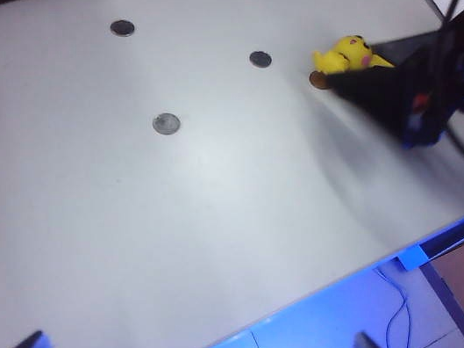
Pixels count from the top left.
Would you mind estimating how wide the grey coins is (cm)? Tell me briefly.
I'd estimate 2.0 centimeters.
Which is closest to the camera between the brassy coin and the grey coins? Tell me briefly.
The grey coins, it seems.
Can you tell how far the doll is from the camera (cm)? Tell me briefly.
About 31.8 centimeters from the camera.
